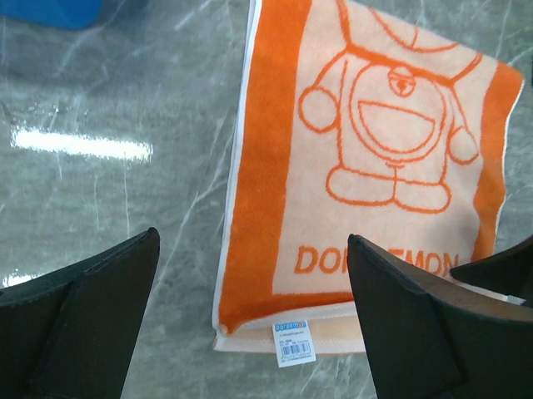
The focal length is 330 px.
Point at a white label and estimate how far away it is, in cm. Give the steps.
Position in the image: (293, 341)
Opposite edges: (275, 346), (312, 340)
Span in pixels = √((312 - 275)² + (346 - 340)²) = 37 px
Physical span ≈ 3.4 cm
Distance from the camera = focal length · physical span / span in pixels = 330 · 3.4 / 37 = 30.3 cm
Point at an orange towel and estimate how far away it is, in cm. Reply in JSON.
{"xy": [372, 124], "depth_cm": 34.4}
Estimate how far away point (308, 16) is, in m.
0.32
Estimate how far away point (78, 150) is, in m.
0.26
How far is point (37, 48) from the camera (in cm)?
24.5
